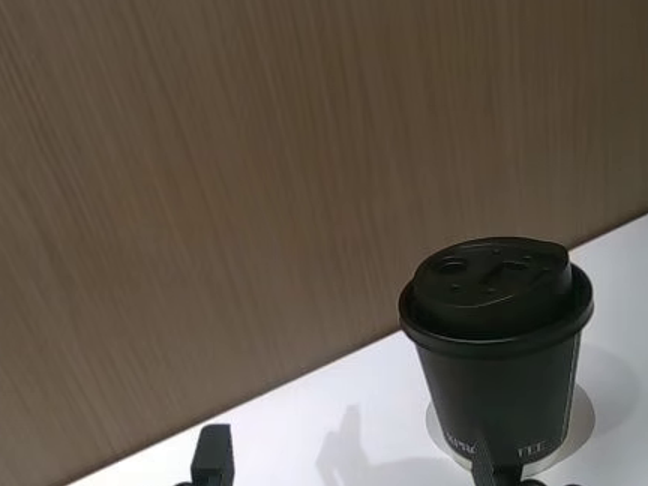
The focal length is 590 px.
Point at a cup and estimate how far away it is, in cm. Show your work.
Position in the image: (498, 354)
Edges: (417, 351), (578, 351)
Apparent span = 578 - 417 = 161 px
Real span ≈ 7.2 cm
Distance from the camera = focal length × real span / apparent span = 590 × 7.2 / 161 = 26.4 cm
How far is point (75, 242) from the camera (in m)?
0.326
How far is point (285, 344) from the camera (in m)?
0.412
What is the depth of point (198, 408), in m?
0.400
